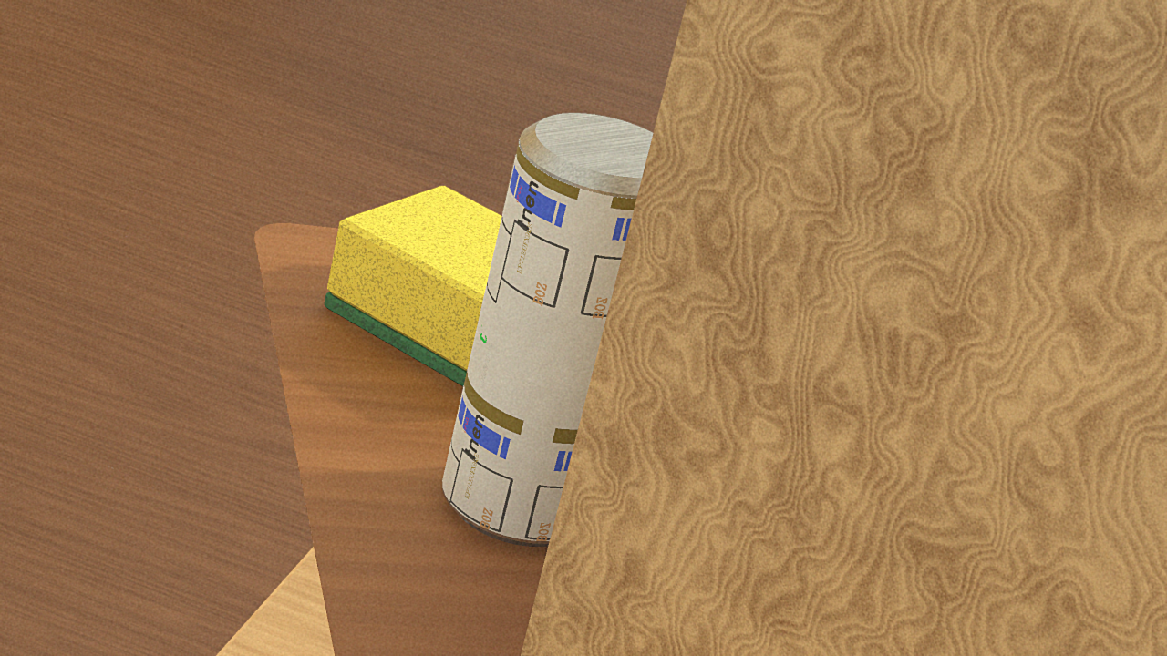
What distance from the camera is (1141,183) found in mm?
466

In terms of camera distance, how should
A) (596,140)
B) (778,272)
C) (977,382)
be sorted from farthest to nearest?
(596,140) → (778,272) → (977,382)

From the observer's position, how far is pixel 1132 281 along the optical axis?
471mm

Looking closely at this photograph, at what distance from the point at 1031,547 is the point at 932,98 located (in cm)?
9.9

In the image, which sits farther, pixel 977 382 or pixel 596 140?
pixel 596 140

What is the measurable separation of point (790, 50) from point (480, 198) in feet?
7.361

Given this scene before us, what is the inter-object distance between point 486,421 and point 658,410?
16.3 centimetres

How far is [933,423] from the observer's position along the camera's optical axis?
516 mm

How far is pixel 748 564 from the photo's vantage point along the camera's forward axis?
56.6 cm

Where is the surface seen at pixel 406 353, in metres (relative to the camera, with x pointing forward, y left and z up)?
(0.847, 0.065, -0.009)

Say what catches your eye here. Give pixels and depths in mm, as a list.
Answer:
- can [542,322]: 713 mm

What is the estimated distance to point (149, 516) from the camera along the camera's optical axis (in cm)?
203.1

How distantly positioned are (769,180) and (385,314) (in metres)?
0.331

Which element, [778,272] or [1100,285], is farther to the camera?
[778,272]

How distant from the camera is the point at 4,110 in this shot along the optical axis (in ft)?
8.820

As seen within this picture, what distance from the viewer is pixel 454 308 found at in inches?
32.60

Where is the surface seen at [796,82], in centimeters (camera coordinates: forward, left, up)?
(52.9, -4.8, 5.6)

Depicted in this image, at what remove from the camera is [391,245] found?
0.840 meters
